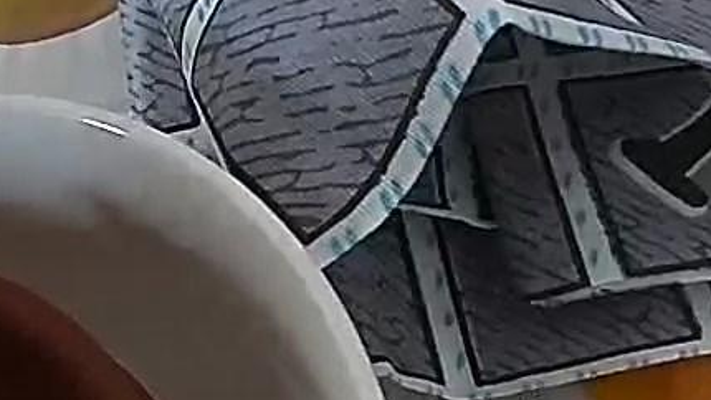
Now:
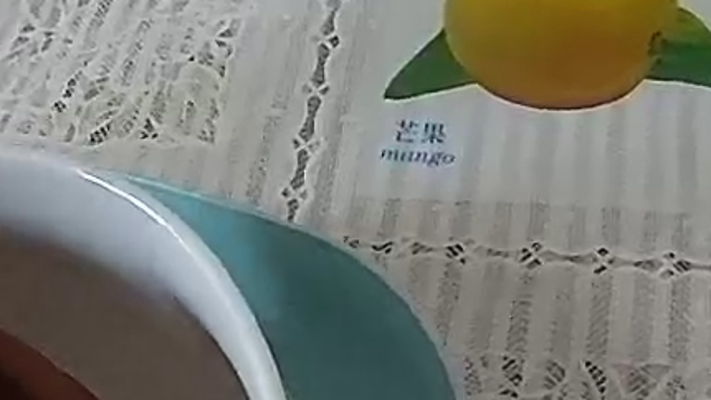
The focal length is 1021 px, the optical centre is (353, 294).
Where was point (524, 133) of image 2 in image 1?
out of view
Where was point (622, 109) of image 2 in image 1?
out of view
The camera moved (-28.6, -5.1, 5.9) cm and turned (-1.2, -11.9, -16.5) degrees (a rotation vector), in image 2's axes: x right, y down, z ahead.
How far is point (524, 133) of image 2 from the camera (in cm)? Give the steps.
Match in image 1: out of view, so can't triangulate
Depth ~ 22.4 cm
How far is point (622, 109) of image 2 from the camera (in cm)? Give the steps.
Match in image 1: out of view, so can't triangulate
Depth ~ 22.3 cm
